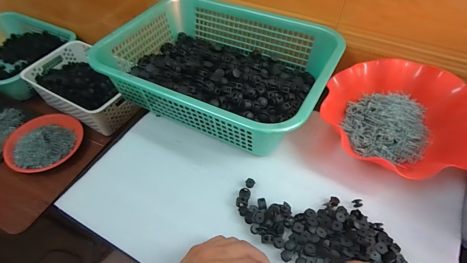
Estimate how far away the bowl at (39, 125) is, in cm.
74.8
